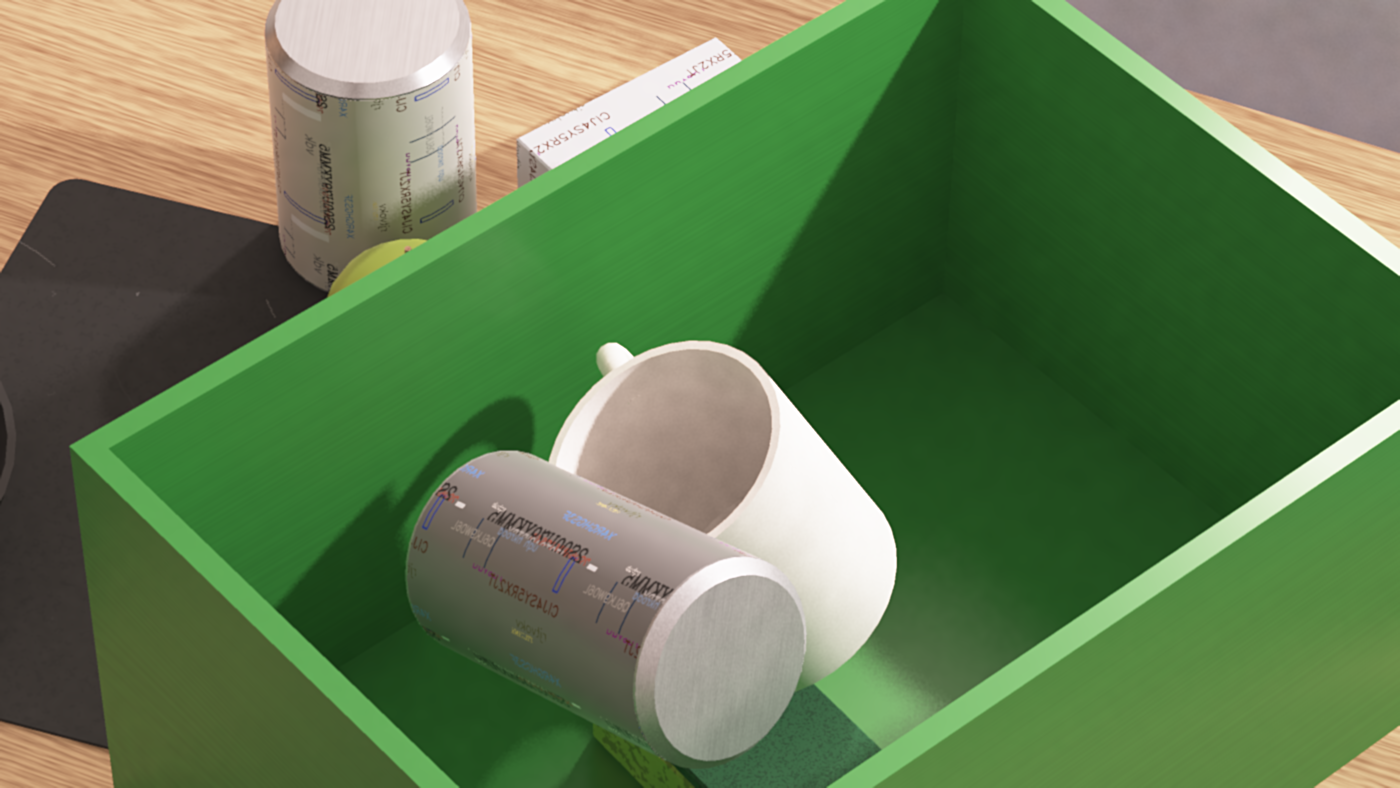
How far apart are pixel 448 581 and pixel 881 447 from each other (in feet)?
0.942

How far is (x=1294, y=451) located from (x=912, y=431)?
152 mm

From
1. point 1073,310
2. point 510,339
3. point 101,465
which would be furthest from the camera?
point 1073,310

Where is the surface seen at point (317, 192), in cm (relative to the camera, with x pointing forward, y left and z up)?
(166.7, 13.8, 7.3)

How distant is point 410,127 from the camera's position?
1.641 m

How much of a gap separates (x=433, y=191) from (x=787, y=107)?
0.537ft

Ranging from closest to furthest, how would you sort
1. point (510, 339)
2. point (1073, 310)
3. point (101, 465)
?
1. point (101, 465)
2. point (510, 339)
3. point (1073, 310)

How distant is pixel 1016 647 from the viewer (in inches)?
62.71

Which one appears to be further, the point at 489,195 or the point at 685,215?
the point at 489,195

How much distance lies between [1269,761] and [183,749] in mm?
356

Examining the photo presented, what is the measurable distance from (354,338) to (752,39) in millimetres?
377

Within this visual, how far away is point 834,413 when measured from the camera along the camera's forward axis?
166.8cm

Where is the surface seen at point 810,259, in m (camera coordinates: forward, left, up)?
(1.636, -0.039, 0.048)

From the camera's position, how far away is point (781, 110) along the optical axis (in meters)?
1.568

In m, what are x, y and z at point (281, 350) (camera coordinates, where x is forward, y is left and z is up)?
(1.456, 0.132, 0.014)

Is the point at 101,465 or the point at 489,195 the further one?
the point at 489,195

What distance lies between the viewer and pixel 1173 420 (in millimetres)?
1630

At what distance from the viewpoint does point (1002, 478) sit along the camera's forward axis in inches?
64.85

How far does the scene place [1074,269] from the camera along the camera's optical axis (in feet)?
5.359

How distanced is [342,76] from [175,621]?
0.274m

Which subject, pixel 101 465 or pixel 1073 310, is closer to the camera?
pixel 101 465

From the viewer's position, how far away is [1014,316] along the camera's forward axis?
1.680 metres

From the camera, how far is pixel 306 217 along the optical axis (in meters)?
1.681
